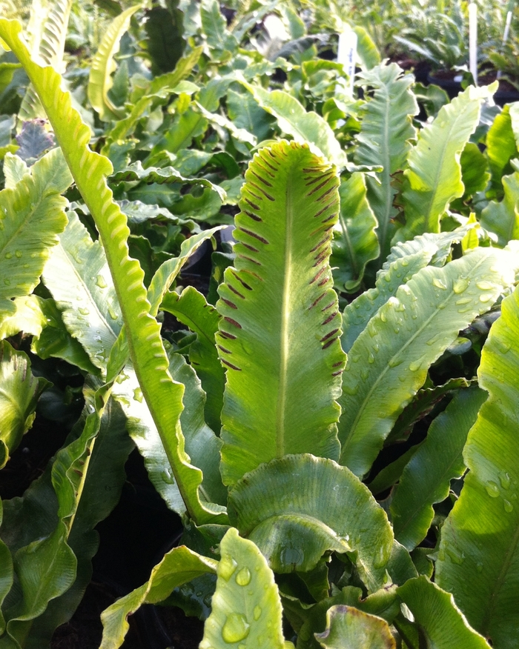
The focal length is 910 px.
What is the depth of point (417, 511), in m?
0.688
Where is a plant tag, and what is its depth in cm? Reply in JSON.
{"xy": [348, 57], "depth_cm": 114.1}
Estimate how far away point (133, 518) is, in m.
0.850
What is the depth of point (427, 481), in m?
0.691
